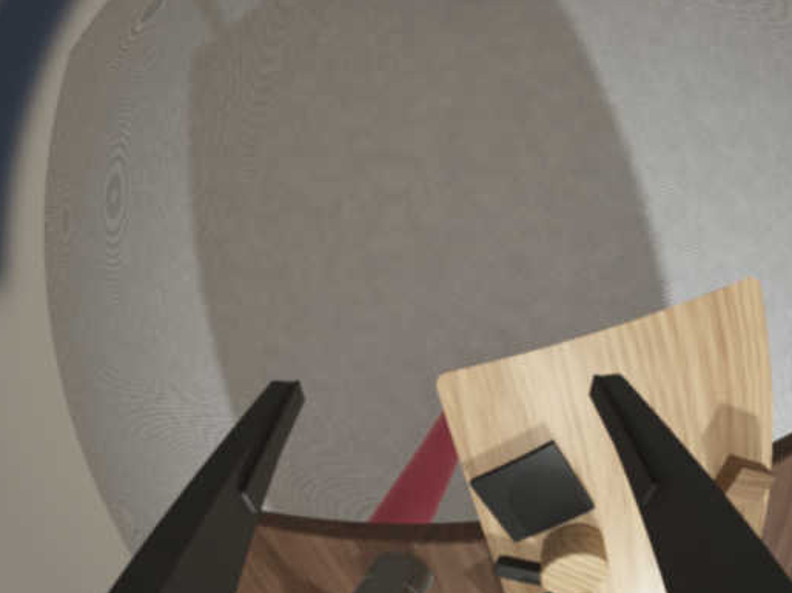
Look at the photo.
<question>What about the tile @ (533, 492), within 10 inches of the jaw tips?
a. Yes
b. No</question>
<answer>a.</answer>
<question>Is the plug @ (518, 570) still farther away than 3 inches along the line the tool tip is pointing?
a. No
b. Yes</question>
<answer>a.</answer>
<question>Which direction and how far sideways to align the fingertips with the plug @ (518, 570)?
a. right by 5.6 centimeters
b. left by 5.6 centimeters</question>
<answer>a.</answer>
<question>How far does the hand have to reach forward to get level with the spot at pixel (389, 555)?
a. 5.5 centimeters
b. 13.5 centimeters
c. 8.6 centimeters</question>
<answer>a.</answer>
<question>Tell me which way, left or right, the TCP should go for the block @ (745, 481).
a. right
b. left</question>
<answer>a.</answer>
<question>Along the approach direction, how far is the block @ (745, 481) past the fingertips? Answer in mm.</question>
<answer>14 millimeters.</answer>
